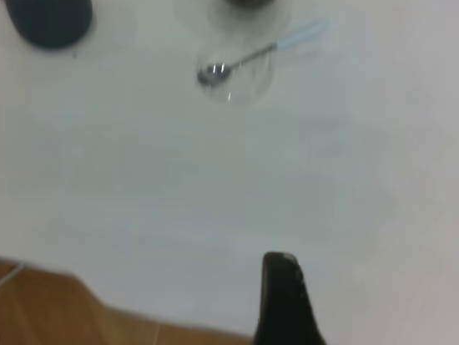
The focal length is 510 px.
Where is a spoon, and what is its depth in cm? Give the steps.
Pixel: (213, 75)
Opposite edges: (199, 82), (325, 20)
Size in pixels = sqrt((325 - 199)**2 + (82 - 20)**2) = 140 px
Actual size ~ 17.2 cm
Distance from the camera = focal length * actual size / size in pixels = 510 * 17.2 / 140 = 62.7 cm
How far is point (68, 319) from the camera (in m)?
1.353
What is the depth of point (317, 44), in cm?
58.9
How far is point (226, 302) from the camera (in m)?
0.458
